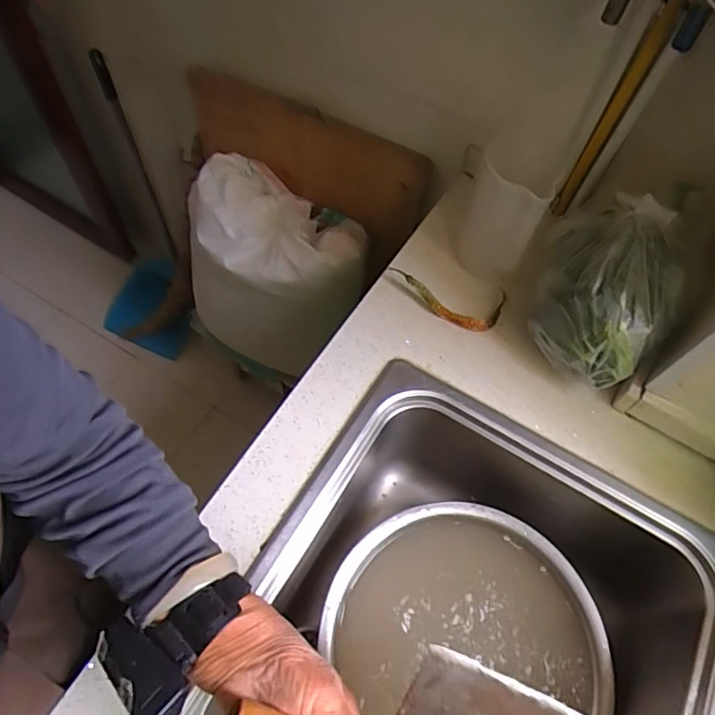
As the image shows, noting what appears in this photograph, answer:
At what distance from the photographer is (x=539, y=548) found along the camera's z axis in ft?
2.107

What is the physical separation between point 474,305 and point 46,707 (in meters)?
0.607

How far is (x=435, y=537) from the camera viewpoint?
65.9cm

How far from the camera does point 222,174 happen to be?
0.868m

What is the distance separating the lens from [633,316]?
536mm

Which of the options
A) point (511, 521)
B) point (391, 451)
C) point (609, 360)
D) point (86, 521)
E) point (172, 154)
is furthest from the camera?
point (172, 154)

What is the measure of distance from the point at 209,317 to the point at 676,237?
2.810 feet

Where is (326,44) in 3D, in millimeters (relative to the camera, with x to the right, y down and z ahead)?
(-44, -445, 736)

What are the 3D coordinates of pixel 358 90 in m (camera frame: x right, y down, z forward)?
(0.002, -0.443, 0.860)

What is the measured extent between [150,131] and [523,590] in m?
1.107

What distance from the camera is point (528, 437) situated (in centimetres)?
60.0

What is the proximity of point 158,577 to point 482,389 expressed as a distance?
0.415 meters

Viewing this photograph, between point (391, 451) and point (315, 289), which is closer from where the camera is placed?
point (391, 451)

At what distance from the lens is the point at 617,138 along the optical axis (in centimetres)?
65.8

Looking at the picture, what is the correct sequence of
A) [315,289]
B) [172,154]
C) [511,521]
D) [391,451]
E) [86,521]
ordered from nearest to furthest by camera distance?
[86,521], [511,521], [391,451], [315,289], [172,154]

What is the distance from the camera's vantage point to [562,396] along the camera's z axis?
0.631 metres

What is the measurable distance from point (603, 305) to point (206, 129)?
0.808 metres

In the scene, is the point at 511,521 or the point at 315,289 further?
the point at 315,289

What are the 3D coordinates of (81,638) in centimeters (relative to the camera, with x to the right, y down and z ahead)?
(-24.2, 24.5, 45.3)

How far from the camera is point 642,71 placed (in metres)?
0.577

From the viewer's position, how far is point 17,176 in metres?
1.388

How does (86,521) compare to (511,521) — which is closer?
(86,521)

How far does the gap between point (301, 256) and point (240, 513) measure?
48.1cm
